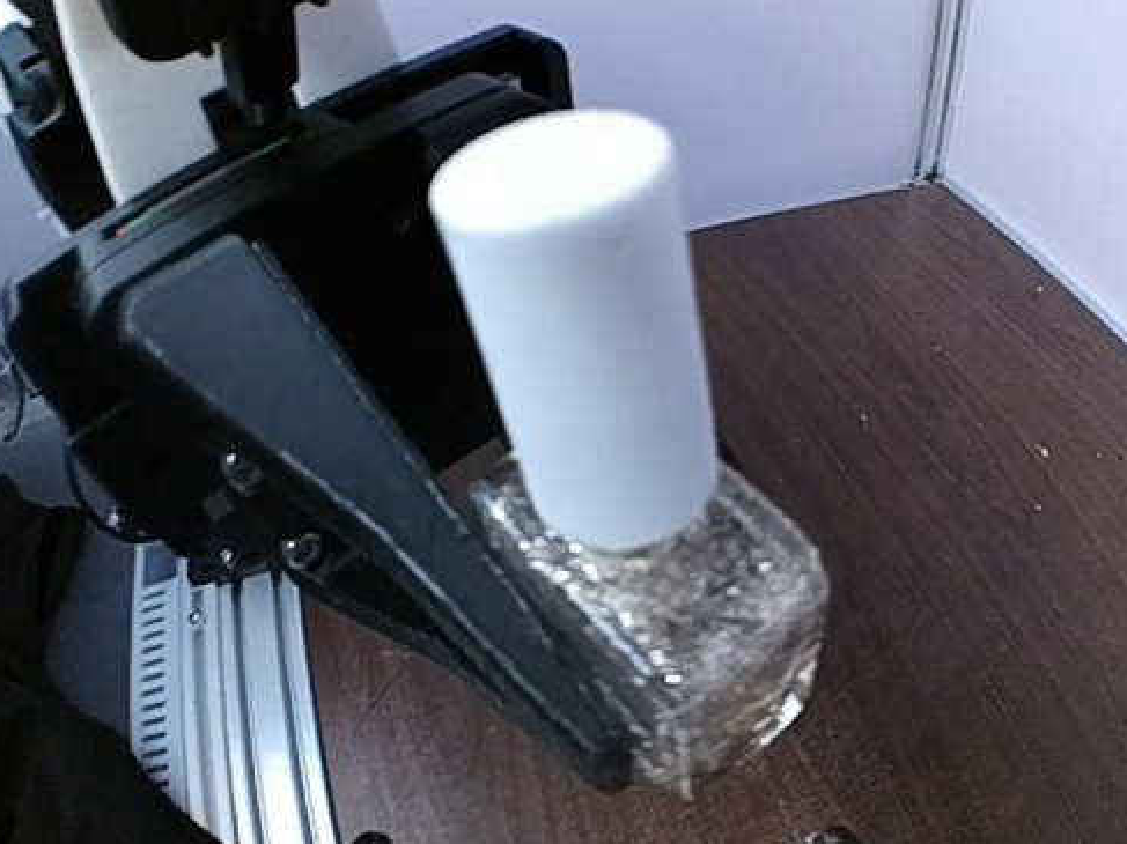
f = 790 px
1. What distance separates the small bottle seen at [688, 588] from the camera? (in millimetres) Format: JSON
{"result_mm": 66}
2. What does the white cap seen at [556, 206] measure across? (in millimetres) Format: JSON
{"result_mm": 15}
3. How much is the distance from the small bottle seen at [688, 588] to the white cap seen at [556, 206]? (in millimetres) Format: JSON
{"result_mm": 35}
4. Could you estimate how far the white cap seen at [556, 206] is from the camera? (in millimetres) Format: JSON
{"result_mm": 45}
